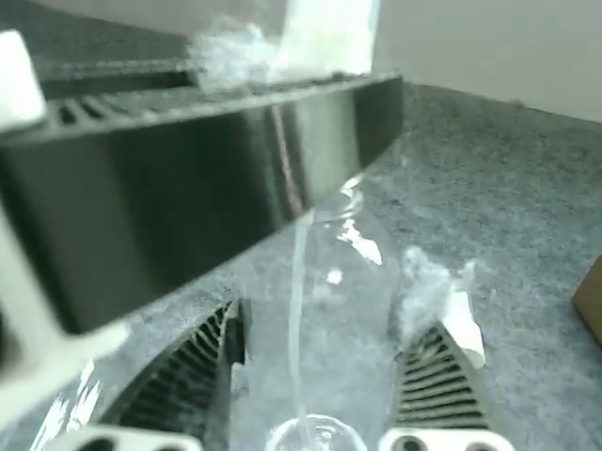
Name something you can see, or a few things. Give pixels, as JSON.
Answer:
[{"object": "clear bottle", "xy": [325, 282]}]

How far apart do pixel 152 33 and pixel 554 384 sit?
1.737 feet

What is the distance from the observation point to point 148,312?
0.223 m

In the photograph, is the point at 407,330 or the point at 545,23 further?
the point at 545,23

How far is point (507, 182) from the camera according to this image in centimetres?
30.9

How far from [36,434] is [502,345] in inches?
8.49

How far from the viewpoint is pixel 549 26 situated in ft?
1.144

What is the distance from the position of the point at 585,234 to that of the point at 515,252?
0.053m

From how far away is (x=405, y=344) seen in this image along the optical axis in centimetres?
10.5

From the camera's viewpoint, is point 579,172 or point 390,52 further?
point 390,52

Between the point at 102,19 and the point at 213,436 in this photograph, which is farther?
the point at 102,19

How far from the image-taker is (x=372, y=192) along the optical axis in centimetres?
29.8

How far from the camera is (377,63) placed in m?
0.426

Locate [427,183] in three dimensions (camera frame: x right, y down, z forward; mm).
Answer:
(84, -31, 307)

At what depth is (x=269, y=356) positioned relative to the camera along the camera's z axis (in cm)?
12.1

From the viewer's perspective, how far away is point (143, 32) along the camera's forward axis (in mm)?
510

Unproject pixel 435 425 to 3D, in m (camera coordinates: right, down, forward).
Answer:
(0.024, 0.038, 0.081)

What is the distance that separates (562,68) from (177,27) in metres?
0.404
